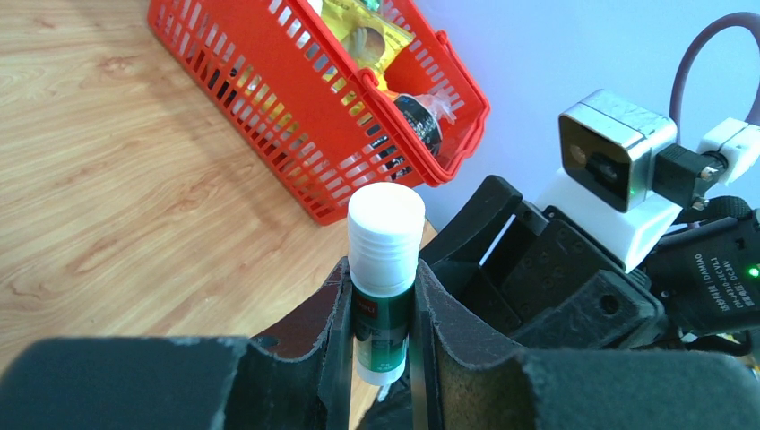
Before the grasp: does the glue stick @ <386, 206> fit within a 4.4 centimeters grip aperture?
Yes.
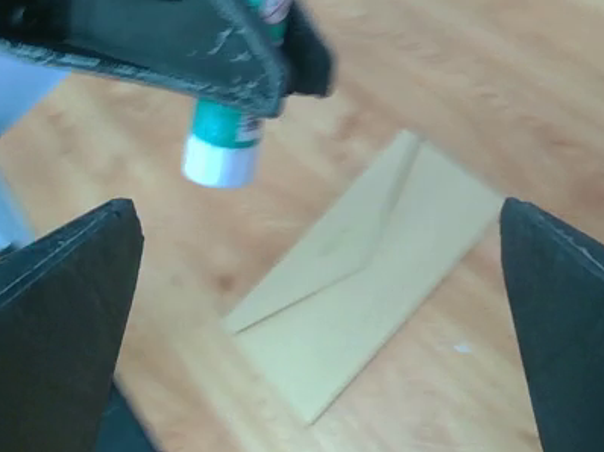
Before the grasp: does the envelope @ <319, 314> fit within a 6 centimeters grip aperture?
No.
